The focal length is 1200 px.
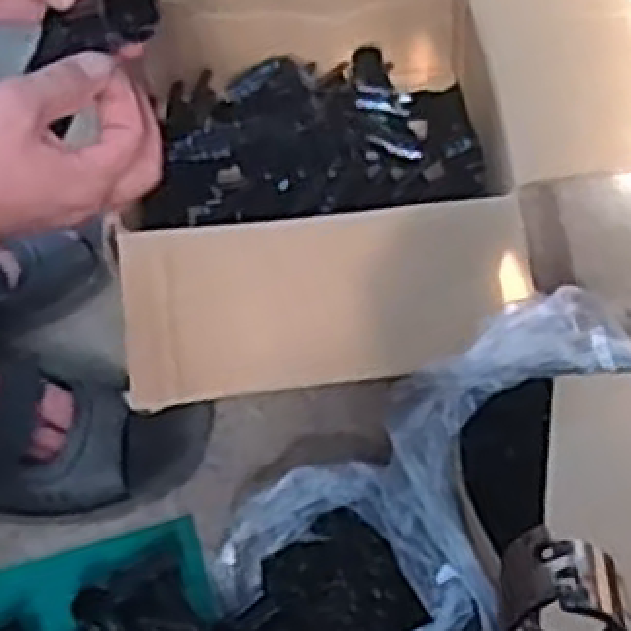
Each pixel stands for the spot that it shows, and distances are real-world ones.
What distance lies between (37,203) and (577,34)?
53.6 cm

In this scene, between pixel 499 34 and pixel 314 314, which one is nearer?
pixel 314 314

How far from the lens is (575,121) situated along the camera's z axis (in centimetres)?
95.1

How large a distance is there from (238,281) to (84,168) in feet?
0.928

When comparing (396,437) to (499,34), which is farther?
(499,34)

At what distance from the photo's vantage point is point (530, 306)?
0.869 m

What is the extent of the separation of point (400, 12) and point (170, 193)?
0.277 metres

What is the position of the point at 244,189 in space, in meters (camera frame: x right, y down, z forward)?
(-0.061, -0.109, 1.064)

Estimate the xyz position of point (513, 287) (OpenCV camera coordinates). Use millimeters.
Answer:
(147, -21, 889)

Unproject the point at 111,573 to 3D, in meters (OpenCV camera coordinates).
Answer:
(-0.148, 0.189, 0.888)

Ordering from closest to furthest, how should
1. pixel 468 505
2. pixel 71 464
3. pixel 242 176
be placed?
pixel 468 505, pixel 71 464, pixel 242 176

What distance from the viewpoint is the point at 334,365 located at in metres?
0.874

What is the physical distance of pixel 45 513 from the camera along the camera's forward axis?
36.19 inches

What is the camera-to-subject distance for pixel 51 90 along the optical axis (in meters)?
0.612

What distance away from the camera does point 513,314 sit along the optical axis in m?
0.872

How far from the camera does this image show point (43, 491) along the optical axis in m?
0.916

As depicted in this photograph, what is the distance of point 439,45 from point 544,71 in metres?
0.196

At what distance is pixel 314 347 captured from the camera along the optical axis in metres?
0.877

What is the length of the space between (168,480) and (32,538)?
11.3cm

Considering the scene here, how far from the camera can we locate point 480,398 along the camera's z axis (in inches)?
33.84

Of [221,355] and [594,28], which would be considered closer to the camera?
[221,355]

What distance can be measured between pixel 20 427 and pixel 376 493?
0.272 metres

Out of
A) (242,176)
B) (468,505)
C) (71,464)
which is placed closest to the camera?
(468,505)
